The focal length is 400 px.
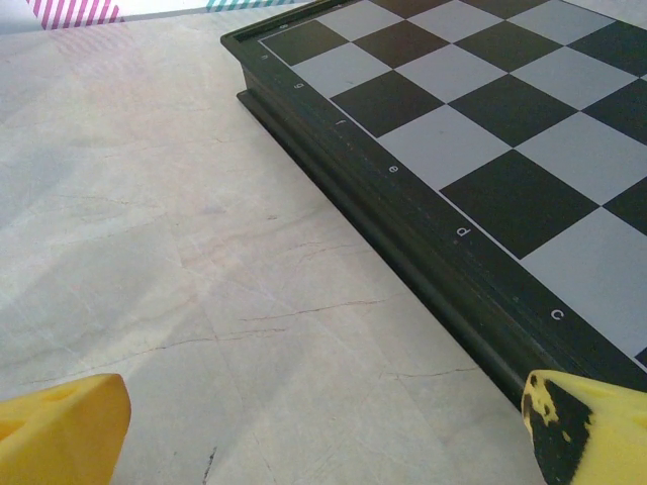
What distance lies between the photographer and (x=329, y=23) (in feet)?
0.80

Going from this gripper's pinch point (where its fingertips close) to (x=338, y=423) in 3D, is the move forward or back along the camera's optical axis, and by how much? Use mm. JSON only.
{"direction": "forward", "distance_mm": 52}

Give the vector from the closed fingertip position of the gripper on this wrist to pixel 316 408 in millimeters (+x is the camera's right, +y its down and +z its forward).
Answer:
(-2, 27, 56)

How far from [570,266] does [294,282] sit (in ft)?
0.36

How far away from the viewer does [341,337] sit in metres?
0.17

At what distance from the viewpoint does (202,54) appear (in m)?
0.33

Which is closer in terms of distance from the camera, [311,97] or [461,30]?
[311,97]

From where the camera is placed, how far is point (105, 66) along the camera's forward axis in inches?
12.99

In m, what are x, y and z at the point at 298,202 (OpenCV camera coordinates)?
(-0.011, -0.022, 0.213)

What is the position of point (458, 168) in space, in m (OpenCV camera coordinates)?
(0.056, -0.030, 0.158)

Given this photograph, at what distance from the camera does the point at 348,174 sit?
0.602ft

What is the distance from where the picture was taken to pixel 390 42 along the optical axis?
0.22 m

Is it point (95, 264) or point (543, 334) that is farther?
point (95, 264)

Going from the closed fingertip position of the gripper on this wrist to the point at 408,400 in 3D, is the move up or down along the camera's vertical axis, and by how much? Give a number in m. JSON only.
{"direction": "down", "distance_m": 0.023}

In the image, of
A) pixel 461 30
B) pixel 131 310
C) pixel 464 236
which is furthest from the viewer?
pixel 461 30

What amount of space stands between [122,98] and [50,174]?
8.4 cm

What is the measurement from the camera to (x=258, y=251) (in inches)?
7.72

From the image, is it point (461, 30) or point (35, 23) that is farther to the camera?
point (35, 23)

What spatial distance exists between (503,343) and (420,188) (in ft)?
0.21

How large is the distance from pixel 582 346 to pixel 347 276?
0.311ft

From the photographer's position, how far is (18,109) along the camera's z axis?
0.30 m

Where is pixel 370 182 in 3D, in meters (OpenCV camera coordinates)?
(0.021, -0.025, 0.163)

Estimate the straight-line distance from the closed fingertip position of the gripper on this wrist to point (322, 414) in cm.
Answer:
6.1

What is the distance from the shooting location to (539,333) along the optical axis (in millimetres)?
116

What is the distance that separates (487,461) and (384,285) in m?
0.08

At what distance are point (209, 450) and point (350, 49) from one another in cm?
21.0

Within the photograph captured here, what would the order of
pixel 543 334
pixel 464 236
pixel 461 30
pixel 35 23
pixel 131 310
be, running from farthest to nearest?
pixel 35 23 > pixel 461 30 > pixel 131 310 > pixel 464 236 > pixel 543 334
